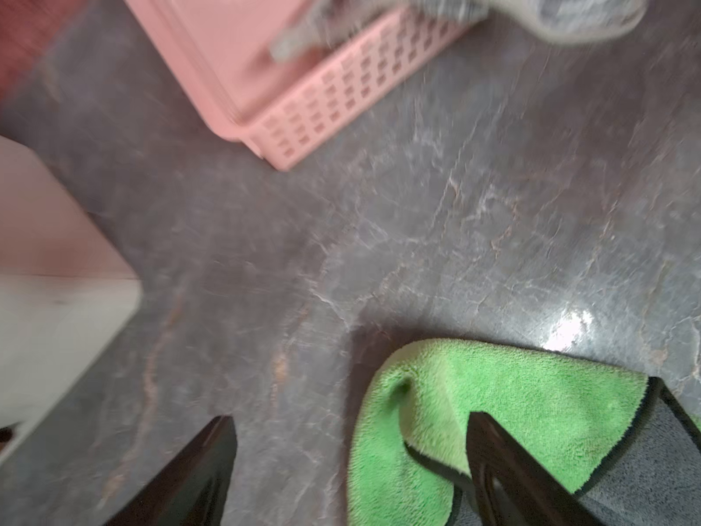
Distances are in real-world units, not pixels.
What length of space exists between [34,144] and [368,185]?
12.30 inches

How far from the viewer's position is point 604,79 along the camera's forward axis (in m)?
0.234

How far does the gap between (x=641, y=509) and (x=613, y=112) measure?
0.891ft

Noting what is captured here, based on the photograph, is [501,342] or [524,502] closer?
[524,502]

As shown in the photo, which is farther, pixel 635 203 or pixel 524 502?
pixel 635 203

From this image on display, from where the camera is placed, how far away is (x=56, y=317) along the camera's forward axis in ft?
0.623

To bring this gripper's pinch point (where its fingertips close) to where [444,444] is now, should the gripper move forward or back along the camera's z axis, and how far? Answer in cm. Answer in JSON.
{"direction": "forward", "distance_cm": 7.8}

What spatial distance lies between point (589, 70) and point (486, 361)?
0.234m

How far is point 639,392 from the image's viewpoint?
0.640 feet

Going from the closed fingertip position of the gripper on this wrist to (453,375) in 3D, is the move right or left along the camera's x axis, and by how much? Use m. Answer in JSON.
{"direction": "right", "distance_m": 0.070}

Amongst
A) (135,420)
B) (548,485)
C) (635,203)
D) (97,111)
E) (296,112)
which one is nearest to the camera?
(548,485)

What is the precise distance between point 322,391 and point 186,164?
216 millimetres

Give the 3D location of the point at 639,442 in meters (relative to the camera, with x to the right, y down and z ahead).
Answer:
(0.196, 0.114, 0.198)

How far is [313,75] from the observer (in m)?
0.168

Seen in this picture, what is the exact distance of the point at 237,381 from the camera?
0.242 meters

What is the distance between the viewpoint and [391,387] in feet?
0.655

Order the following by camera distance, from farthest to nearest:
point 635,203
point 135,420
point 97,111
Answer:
point 97,111 > point 135,420 > point 635,203

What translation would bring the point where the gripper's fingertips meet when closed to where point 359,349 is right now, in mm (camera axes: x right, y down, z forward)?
(7, 15, 140)

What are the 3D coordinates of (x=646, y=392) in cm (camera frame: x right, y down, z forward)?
(19.7, 8.1, 19.5)

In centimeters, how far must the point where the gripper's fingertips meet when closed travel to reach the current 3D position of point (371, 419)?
13.2

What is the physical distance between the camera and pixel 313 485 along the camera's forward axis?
9.10 inches

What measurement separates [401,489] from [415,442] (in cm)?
7.6

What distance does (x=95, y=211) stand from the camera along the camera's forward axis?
0.862 ft

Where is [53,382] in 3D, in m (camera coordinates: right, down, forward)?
(-0.230, 0.086, 0.229)

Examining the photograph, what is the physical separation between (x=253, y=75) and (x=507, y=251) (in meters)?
0.257

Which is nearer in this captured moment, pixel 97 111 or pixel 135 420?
pixel 135 420

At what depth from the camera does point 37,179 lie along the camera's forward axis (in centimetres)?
24.7
